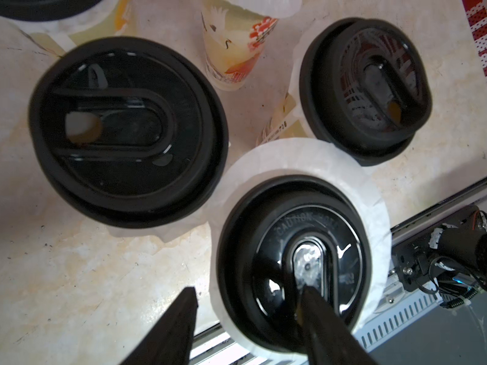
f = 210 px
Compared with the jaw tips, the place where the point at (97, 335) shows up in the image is lower.
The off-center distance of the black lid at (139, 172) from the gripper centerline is 48 mm left.
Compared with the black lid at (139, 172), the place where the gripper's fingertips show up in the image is lower.
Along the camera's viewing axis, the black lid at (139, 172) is 91 mm out.
